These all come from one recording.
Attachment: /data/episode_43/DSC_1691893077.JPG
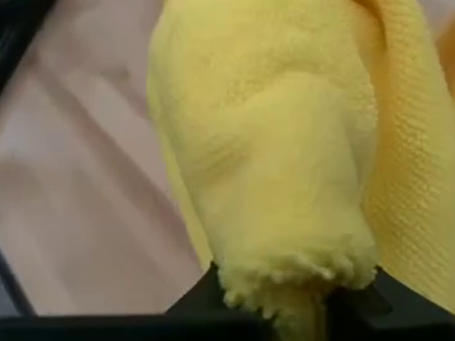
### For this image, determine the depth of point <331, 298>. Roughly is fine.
3 inches

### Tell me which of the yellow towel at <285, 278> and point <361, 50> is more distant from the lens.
Point <361, 50>

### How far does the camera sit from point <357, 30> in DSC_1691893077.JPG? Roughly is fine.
4 inches

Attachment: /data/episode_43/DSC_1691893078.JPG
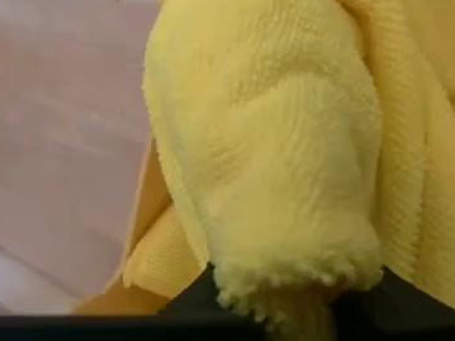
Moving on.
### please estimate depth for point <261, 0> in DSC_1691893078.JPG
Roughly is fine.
3 inches

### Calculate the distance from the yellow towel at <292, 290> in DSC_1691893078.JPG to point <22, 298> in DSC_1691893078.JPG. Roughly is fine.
12 inches

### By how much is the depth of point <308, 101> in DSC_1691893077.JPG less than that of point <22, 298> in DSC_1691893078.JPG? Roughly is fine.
9 inches

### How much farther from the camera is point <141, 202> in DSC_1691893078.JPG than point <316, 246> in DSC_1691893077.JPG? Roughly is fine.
4 inches

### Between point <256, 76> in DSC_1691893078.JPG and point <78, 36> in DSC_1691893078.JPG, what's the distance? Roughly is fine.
8 inches

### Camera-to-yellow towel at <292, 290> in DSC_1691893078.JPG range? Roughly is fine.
3 inches

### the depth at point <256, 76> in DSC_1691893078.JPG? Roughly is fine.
3 inches

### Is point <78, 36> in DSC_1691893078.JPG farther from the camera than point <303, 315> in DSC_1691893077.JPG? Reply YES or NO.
YES

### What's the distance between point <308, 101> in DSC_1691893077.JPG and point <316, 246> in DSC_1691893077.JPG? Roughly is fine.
1 inch

